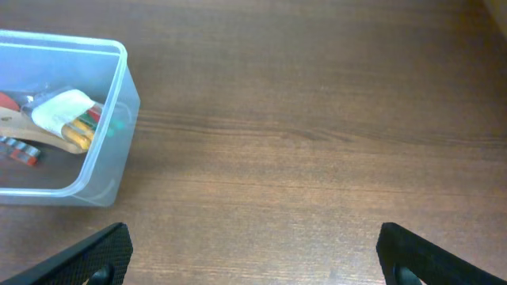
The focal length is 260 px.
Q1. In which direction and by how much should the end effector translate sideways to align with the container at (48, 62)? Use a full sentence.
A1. The sideways correction needed to align the end effector with the container at (48, 62) is 25.9 centimetres to the left.

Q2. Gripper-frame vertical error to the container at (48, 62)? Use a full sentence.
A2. For the arm to point straight at the container at (48, 62), its up/down shift in the tool frame is 2.9 centimetres up.

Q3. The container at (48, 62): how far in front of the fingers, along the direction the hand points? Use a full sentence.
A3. The forward distance from the fingertips along the tool axis to the container at (48, 62) is 26.3 centimetres.

